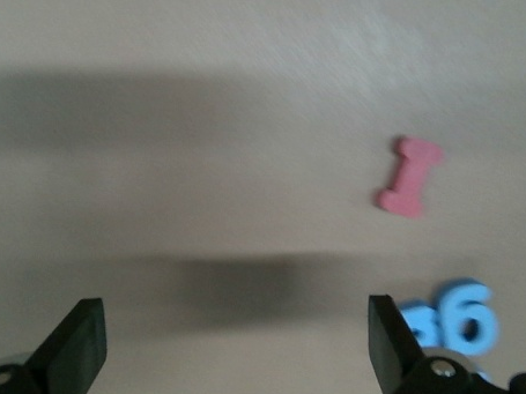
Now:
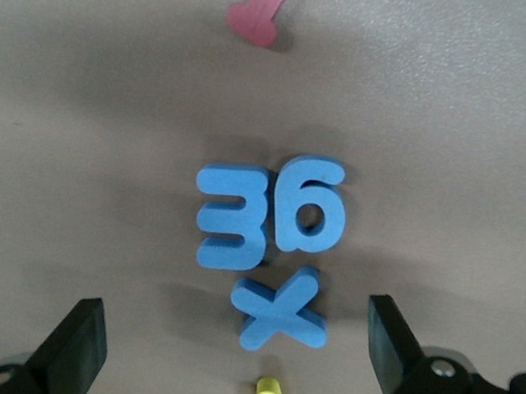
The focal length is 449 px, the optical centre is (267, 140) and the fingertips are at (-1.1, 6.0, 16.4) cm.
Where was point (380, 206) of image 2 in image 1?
out of view
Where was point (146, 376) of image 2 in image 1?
out of view
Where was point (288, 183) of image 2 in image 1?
[448, 306]
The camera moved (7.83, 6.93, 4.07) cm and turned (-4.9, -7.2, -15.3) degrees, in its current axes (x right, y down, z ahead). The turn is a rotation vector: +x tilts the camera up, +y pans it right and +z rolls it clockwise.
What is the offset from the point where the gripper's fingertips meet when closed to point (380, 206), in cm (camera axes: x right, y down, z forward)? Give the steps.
In image 1: out of view, so can't triangulate
Estimated depth ≈ 15.3 cm
Right of the camera = (x - centre x) × depth / focal length = (380 - 267) × 15.3 / 449 = 3.9 cm
Down from the camera = (y - centre y) × depth / focal length = (206 - 140) × 15.3 / 449 = 2.2 cm
Offset = (right, down, depth) - fingertips = (3.9, 2.2, 15.3) - (-1.1, 6.0, 16.4) = (5.0, -3.8, -1.1) cm
Between the fingers? no
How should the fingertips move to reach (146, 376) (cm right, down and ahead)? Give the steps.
In image 1: out of view, so can't triangulate
Estimated depth ≈ 17.3 cm
Right of the camera = (x - centre x) × depth / focal length = (146 - 267) × 17.3 / 449 = -4.7 cm
Down from the camera = (y - centre y) × depth / focal length = (376 - 140) × 17.3 / 449 = 9.1 cm
Offset = (right, down, depth) - fingertips = (-4.7, 9.1, 17.3) - (-1.1, 6.0, 16.4) = (-3.6, 3.1, 0.9) cm
Between the fingers? no
